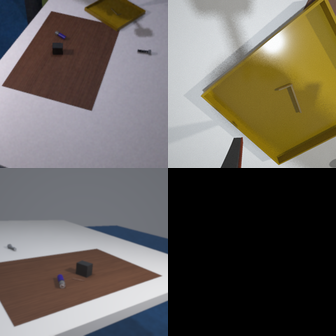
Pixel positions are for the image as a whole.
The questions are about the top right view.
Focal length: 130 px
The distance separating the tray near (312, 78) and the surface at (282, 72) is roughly four centimetres.
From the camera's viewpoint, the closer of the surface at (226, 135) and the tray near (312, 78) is the tray near (312, 78).
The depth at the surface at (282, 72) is seventeen centimetres.
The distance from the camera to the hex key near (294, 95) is eighteen centimetres.
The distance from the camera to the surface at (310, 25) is fifteen centimetres.
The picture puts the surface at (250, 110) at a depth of twenty centimetres.
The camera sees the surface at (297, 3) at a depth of fourteen centimetres.
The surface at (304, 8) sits fourteen centimetres from the camera.
